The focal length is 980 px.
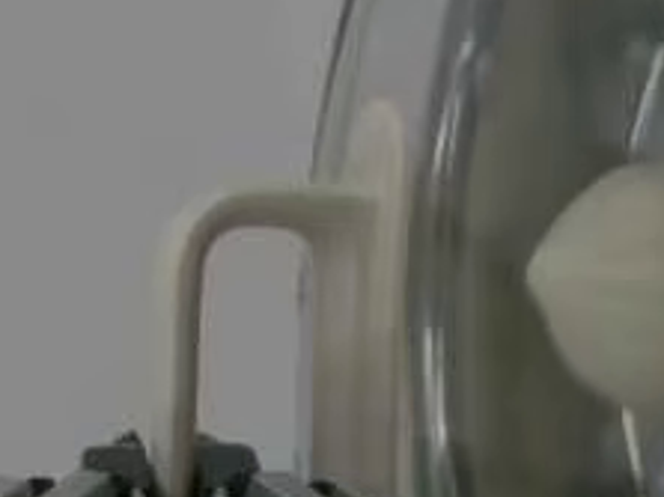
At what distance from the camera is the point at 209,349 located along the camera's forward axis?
0.53m

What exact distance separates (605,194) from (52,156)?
304mm

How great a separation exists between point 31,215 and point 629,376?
0.32 m

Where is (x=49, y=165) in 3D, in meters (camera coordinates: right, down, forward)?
(-0.152, -0.045, 0.509)

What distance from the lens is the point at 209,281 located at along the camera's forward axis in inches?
21.09

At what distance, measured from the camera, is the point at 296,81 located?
0.54 m

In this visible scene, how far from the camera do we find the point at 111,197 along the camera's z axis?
517mm

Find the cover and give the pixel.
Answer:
(480, 108)

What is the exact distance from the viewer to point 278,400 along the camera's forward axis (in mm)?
539

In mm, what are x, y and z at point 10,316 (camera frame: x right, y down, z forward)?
(-171, 37, 503)

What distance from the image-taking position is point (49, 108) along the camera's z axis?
0.51m

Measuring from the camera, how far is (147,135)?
52.2 centimetres

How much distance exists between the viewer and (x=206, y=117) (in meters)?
0.53
